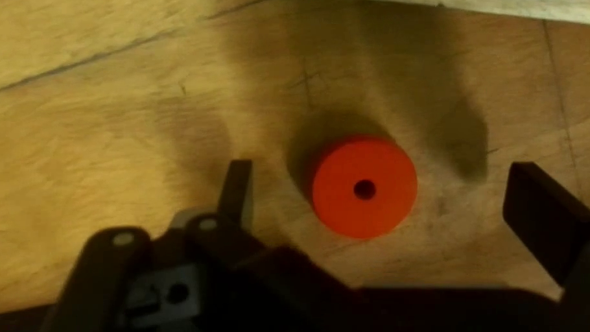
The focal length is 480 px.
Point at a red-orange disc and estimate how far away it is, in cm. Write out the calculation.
Location: (363, 192)
Endpoints: (314, 176), (415, 199)
Span in the image = sqrt((415 - 314)^2 + (199 - 176)^2) = 104 px
Actual span ≈ 3.5 cm
Depth = focal length * actual span / span in the image = 480 * 3.5 / 104 = 16.2 cm
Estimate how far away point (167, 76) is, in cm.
15.8
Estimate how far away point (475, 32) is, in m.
0.159
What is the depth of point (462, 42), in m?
0.159
